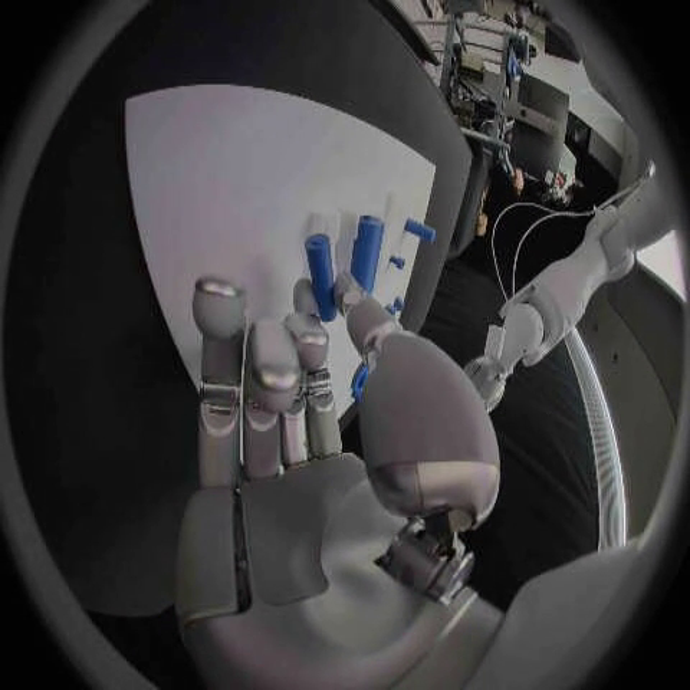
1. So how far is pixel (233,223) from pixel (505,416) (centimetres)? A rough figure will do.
150
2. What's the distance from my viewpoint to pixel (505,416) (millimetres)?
961
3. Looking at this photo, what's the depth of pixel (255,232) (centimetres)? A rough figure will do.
10
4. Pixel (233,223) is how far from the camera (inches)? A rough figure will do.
4
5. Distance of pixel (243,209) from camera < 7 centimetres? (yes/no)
No
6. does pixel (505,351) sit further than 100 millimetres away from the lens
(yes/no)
Yes
